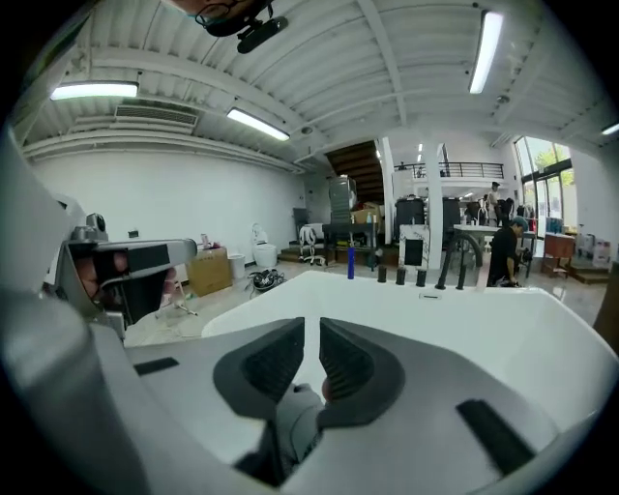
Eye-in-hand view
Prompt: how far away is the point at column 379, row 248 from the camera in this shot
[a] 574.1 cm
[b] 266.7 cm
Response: [b]

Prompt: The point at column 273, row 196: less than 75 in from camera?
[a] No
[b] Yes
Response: [a]

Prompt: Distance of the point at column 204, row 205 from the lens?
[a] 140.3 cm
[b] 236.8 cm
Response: [b]

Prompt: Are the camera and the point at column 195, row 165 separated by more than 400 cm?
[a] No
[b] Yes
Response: [a]

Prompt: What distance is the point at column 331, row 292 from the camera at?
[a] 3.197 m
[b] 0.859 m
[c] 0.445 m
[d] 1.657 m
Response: [b]

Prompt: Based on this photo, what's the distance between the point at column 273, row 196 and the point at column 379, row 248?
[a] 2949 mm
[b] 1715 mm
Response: [a]

